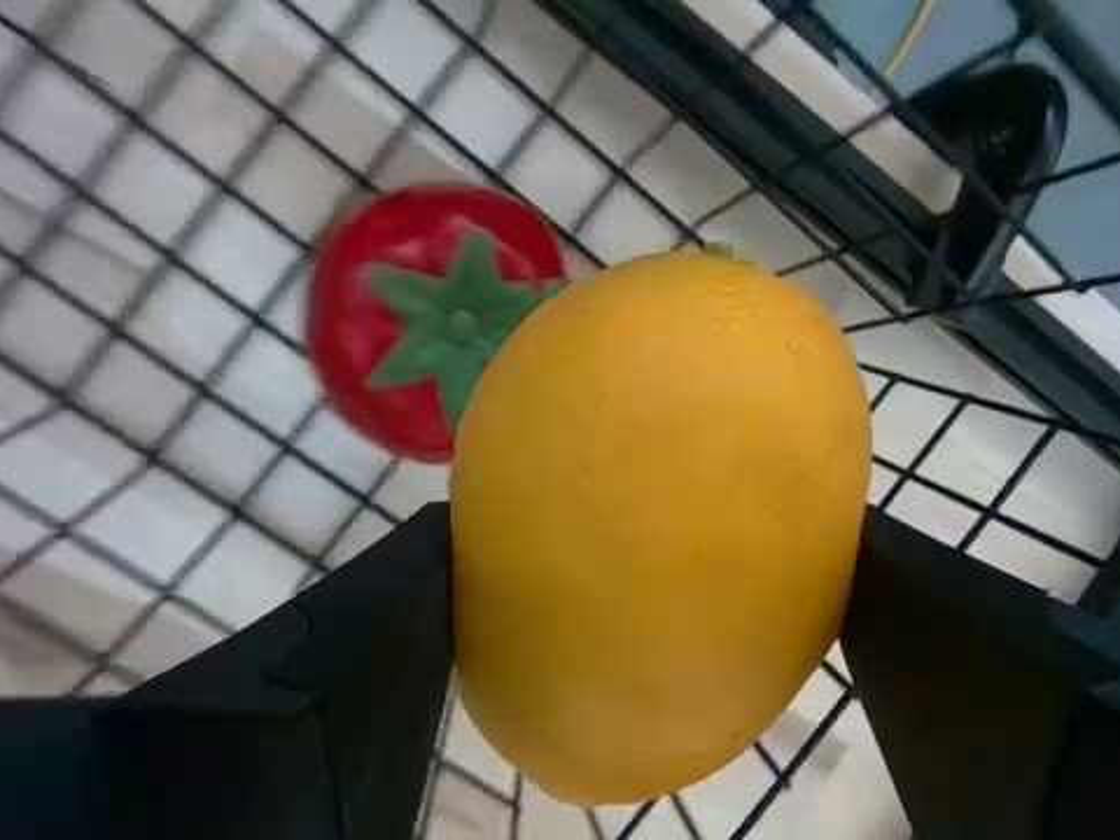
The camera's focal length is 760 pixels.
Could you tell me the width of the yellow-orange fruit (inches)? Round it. 2
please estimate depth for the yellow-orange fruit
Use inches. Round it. 3
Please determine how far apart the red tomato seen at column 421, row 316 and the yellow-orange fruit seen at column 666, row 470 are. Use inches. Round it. 4
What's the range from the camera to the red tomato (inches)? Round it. 7
